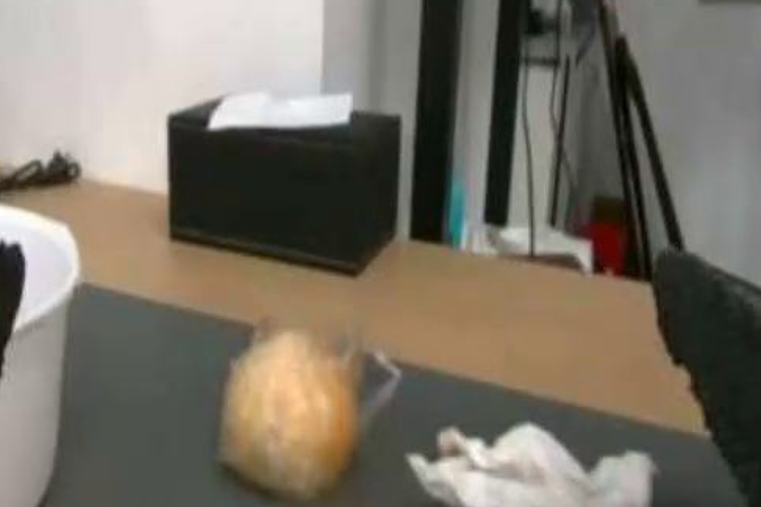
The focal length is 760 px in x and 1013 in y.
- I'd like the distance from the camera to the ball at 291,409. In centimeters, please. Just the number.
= 39.7
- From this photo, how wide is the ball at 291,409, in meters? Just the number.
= 0.075
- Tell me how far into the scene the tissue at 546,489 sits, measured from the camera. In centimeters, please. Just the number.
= 38.3
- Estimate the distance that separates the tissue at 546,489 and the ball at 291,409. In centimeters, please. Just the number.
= 13.3
